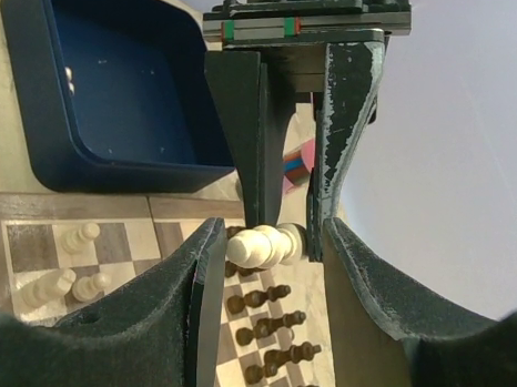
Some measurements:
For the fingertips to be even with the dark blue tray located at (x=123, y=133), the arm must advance 22.6 centimeters.
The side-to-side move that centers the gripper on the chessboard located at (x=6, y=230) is 16.7 centimeters to the left.
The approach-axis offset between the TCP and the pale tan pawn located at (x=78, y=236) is 9.2 centimeters.
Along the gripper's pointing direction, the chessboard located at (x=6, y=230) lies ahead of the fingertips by 7.8 centimeters.
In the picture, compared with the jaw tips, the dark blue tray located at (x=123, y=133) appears higher.
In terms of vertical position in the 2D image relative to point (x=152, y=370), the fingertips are further up.
